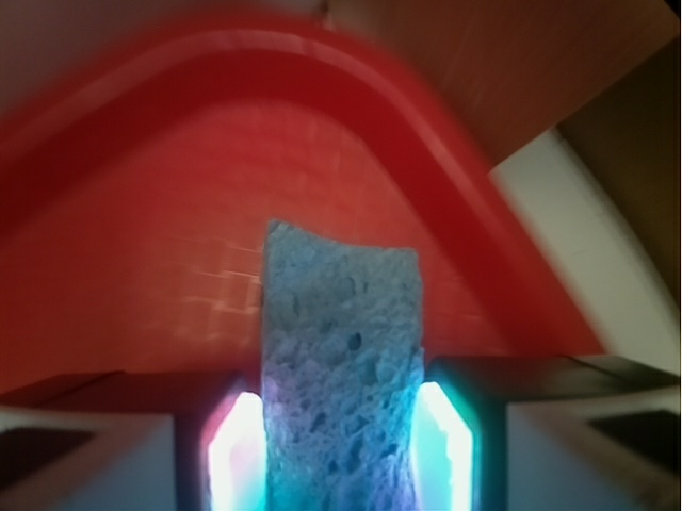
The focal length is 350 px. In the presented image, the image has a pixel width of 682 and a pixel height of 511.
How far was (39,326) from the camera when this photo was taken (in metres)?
0.087

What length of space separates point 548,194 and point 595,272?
0.032 metres

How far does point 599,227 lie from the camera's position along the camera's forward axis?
4.73 inches

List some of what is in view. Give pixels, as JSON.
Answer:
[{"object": "sponge", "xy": [341, 373]}]

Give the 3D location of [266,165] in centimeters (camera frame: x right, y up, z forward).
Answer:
(-1.7, 2.8, 10.2)

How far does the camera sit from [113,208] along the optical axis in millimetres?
94

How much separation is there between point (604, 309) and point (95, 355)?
0.522 ft

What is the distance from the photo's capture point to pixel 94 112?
0.083 m

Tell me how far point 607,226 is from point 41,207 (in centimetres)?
18.2

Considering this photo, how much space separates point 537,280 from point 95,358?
120 millimetres

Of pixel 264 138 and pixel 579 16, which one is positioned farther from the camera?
pixel 264 138

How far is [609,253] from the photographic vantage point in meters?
0.119

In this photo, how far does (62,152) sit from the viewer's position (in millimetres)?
84

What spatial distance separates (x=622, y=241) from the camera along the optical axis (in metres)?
0.121

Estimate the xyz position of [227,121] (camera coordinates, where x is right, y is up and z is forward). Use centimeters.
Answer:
(-2.8, 4.1, 10.2)

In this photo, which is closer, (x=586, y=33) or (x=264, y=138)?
(x=586, y=33)

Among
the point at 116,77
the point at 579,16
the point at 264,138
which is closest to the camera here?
the point at 579,16

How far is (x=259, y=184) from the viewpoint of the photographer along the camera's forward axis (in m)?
0.101
